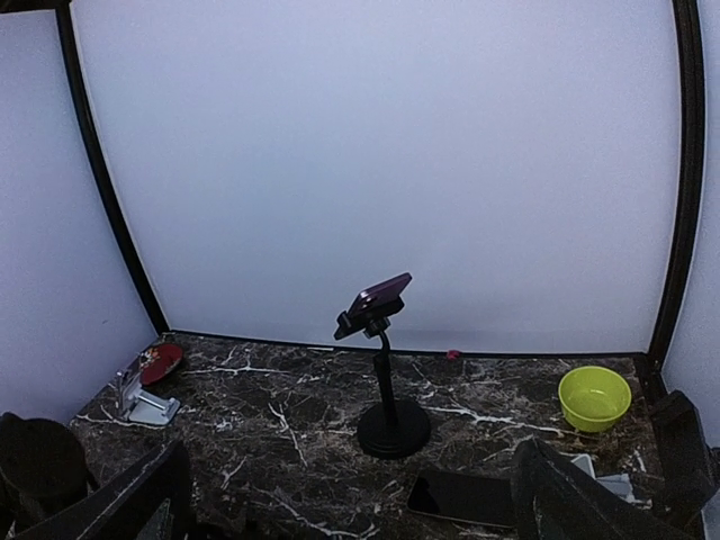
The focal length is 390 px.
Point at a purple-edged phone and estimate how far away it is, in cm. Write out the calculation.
Position in the image: (384, 293)
Endpoints: (349, 308), (410, 282)
Size in the image = √((410 − 349)² + (308 − 282)²) = 66 px
Physical size ≈ 7.7 cm
Distance = focal length × physical size / size in the image = 390 × 7.7 / 66 = 45.5 cm
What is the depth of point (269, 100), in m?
0.613
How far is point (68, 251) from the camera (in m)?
0.753
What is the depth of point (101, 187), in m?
0.824
